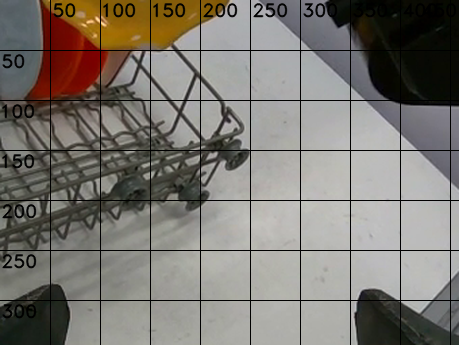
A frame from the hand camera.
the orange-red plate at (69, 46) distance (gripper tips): 0.43 m
